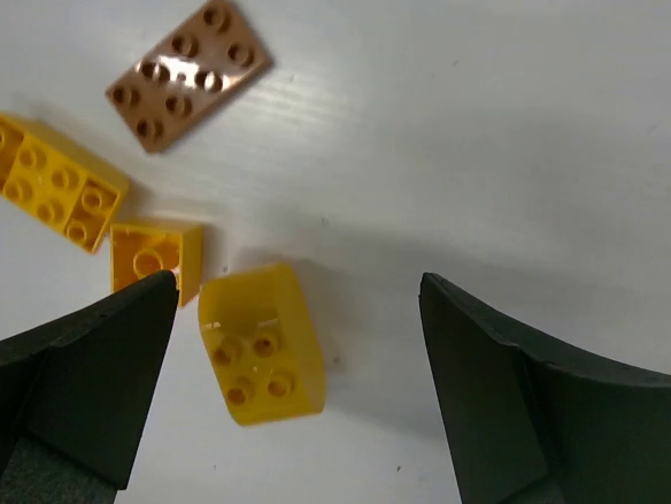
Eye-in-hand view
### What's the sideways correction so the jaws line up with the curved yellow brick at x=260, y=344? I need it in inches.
0.5 inches left to line up with the curved yellow brick at x=260, y=344.

